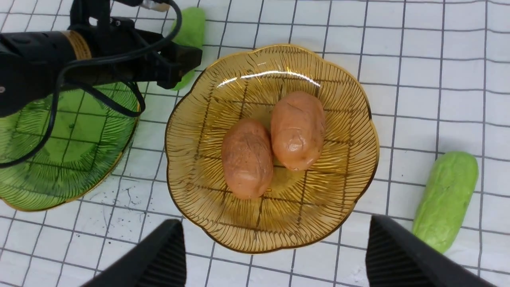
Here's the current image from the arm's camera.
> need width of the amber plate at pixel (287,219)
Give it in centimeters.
About 24.9 cm.
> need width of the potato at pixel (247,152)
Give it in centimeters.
About 5.6 cm.
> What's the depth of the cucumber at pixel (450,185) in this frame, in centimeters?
The depth is 36.8 cm.
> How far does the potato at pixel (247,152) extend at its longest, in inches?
My estimate is 3.6 in.
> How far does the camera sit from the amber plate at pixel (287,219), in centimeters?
Somewhere near 42.7 cm.
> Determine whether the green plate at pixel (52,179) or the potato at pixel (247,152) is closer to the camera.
The potato, it seems.
